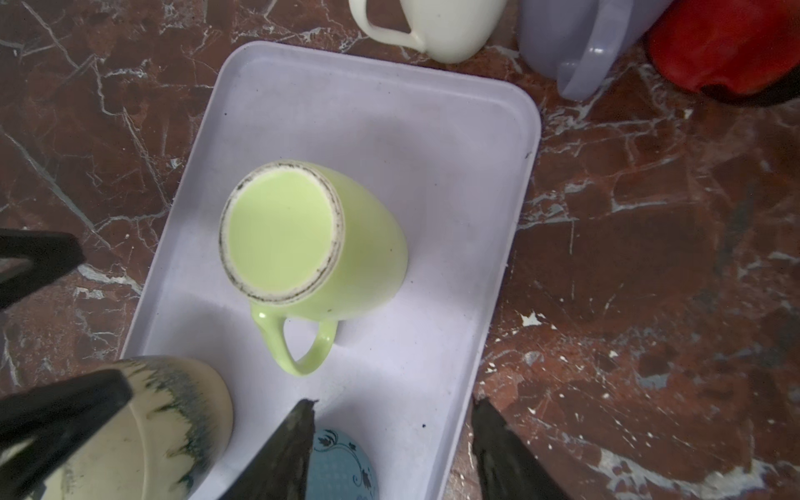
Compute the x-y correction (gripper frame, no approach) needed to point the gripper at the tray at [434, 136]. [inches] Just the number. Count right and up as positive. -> (1.5, 2.5)
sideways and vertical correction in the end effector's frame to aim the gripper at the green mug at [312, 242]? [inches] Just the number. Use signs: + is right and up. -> (-1.2, 1.5)
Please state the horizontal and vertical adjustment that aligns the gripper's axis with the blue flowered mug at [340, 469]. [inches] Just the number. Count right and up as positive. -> (-1.1, -4.0)
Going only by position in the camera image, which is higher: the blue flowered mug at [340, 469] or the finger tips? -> the finger tips
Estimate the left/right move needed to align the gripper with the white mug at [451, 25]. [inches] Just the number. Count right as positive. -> 1.6
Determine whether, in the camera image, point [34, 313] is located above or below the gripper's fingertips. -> above
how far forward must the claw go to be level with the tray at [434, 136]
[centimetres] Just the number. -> 16.8
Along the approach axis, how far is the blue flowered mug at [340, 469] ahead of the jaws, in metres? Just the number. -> 0.037
